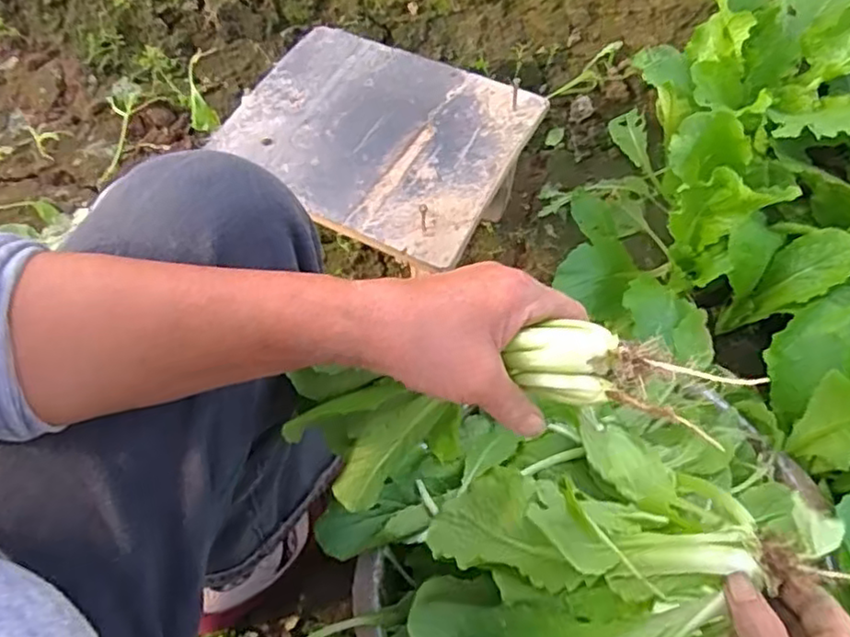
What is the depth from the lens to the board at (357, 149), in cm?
70.5
